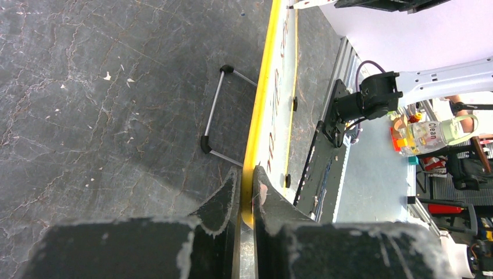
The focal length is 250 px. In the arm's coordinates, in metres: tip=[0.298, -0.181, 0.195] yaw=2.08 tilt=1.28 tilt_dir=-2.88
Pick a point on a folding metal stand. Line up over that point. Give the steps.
Folding metal stand: pixel (227, 69)
Where the gripper would land: (145, 196)
Error right in the picture ≈ 0.103 m
Error up in the picture ≈ 0.207 m
Picture right, in the arm's axes = (cos(yaw), sin(yaw)) = (cos(2.08), sin(2.08)) = (-0.487, 0.873)
Picture up, in the arm's axes = (-sin(yaw), cos(yaw)) = (-0.873, -0.487)
Move = error right * picture right + error up * picture up = 0.103 * (-0.487, 0.873) + 0.207 * (-0.873, -0.487) = (-0.231, -0.011) m
Target = tip + move = (0.298, -0.181) + (-0.231, -0.011) = (0.067, -0.192) m
Distance to move = sqrt((-0.231)^2 + (-0.011)^2) = 0.231 m
Already lined up (within 0.02 m)? 0.231 >= 0.02, so no
